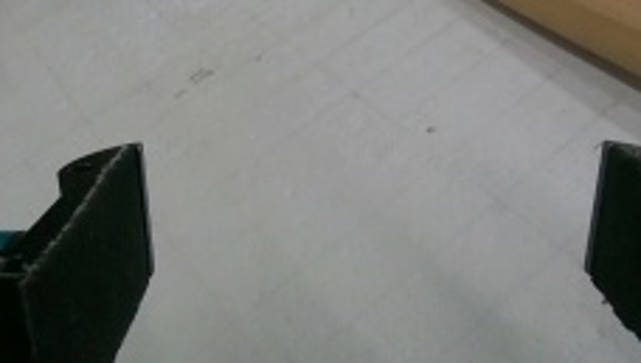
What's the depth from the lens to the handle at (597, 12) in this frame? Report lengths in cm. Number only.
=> 17.1
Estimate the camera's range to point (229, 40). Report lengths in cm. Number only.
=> 21.9
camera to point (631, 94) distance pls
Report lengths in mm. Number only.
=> 172
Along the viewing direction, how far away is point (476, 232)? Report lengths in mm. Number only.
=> 155
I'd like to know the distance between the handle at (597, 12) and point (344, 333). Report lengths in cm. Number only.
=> 11.3
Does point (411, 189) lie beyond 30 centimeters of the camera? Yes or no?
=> no
